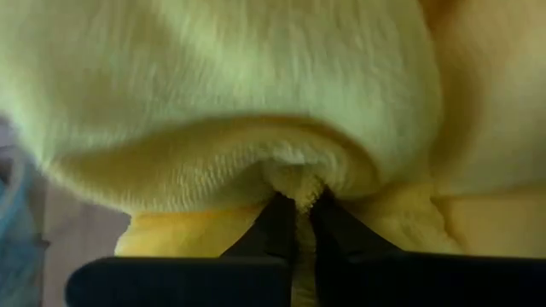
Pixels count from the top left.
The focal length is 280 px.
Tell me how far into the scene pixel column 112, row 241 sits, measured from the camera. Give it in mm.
190 millimetres
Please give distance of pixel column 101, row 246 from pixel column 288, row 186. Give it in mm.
169 millimetres
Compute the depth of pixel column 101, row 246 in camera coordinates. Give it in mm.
192 millimetres
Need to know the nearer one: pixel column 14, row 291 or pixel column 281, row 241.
Pixel column 281, row 241
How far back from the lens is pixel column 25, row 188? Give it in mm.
181 millimetres
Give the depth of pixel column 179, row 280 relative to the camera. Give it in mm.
35 millimetres
